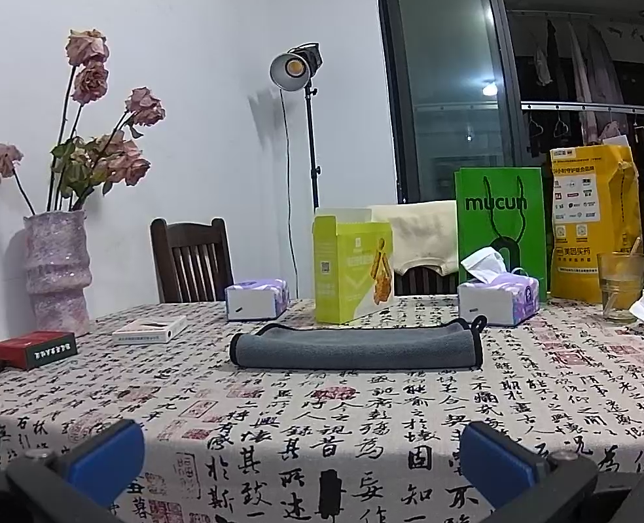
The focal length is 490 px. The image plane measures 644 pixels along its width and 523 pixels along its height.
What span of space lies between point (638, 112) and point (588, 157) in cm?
276.5

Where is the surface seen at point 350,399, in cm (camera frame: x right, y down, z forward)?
(2.7, 13.0, 44.9)

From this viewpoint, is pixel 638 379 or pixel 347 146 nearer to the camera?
pixel 638 379

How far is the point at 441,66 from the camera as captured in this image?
2.408 m

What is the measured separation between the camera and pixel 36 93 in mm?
883

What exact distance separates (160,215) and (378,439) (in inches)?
47.29

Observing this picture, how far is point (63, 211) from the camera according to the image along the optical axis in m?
0.811

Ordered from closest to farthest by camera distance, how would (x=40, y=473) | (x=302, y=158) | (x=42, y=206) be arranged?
(x=40, y=473)
(x=42, y=206)
(x=302, y=158)

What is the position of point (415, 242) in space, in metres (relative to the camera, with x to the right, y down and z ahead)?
(0.347, -0.073, 1.801)

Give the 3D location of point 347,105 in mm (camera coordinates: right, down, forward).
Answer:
(133, -791, 2376)

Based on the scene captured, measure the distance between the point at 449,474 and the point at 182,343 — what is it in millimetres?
528

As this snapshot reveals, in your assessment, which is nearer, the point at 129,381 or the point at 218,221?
the point at 129,381

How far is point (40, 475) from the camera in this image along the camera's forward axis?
0.071m

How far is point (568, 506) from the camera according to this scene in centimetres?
6.7

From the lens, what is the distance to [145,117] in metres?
1.015

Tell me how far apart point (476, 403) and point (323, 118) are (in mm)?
2154

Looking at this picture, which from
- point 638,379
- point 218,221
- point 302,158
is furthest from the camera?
point 302,158

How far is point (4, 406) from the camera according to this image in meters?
0.444

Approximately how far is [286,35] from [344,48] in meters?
0.322

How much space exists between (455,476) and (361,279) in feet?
1.874

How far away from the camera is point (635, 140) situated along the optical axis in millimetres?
2840

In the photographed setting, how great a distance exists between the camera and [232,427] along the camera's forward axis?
1.281ft

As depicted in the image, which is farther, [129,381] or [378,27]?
[378,27]
